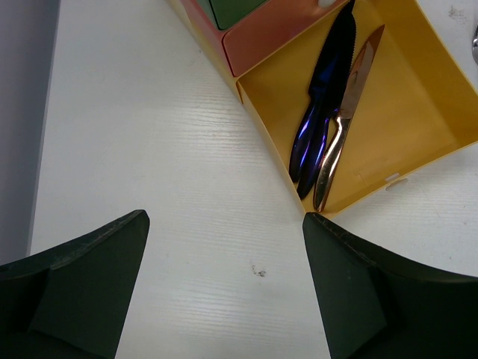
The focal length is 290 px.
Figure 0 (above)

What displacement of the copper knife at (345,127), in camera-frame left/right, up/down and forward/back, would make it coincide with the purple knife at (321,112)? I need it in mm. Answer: 26 left; 17 up; 1 forward
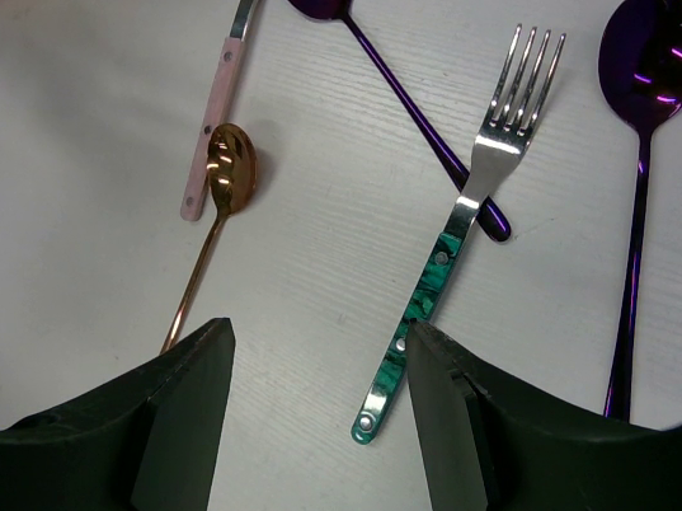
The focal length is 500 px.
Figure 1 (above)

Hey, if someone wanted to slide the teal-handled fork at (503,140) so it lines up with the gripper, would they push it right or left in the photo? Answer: left
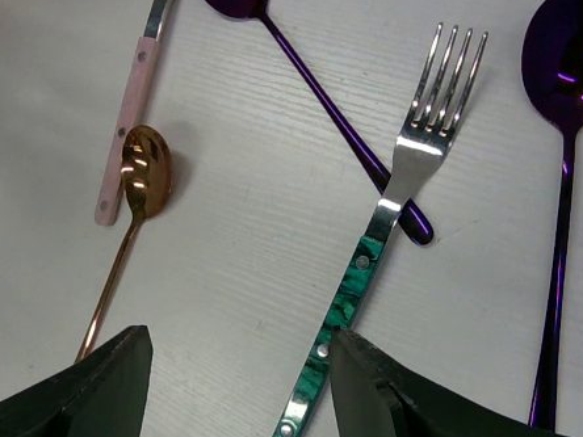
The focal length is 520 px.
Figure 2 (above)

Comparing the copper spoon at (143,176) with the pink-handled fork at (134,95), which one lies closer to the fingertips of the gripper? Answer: copper spoon
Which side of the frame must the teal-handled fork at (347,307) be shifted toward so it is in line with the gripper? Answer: left
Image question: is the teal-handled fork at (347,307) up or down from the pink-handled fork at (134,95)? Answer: down
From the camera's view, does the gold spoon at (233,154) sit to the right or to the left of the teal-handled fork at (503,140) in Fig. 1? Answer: left
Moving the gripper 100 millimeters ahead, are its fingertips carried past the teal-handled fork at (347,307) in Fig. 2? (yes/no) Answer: yes
